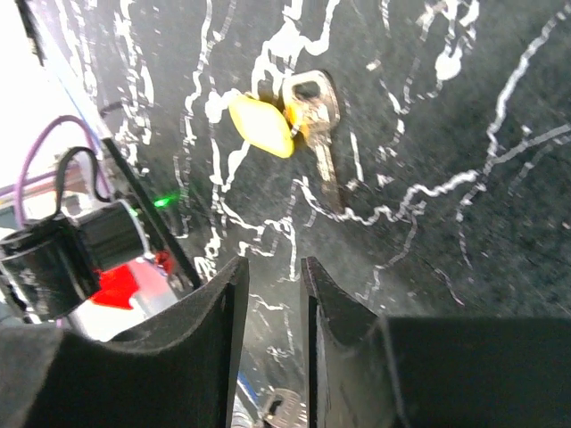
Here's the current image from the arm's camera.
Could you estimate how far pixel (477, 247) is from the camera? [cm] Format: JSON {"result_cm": 10.9}
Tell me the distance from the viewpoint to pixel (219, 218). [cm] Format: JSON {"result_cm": 25.4}
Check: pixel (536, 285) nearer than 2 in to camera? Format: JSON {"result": false}
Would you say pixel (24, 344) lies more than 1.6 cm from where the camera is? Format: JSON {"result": true}
